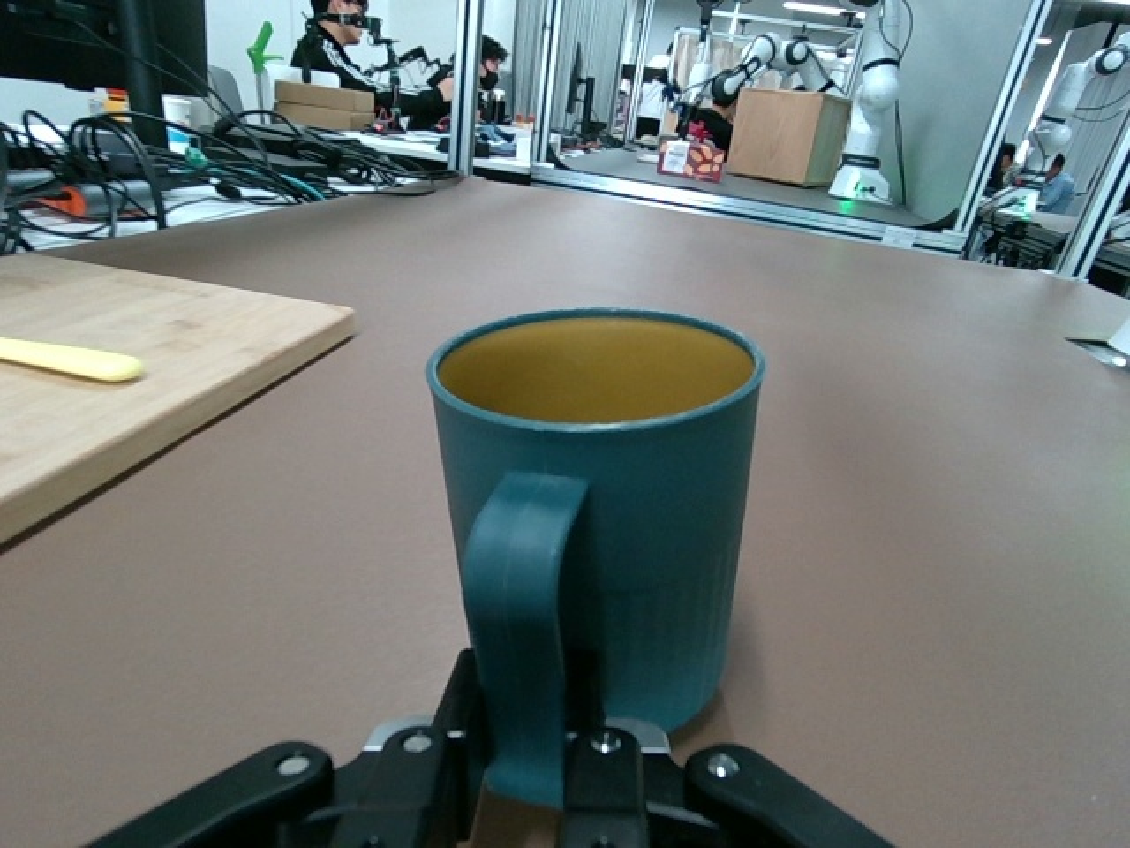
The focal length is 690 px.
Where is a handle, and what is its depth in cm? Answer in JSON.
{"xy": [525, 636], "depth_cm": 12.5}
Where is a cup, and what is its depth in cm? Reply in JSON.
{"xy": [601, 513], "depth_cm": 14.2}
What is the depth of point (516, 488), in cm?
13.5
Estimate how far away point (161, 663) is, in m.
0.187
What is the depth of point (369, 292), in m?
0.541
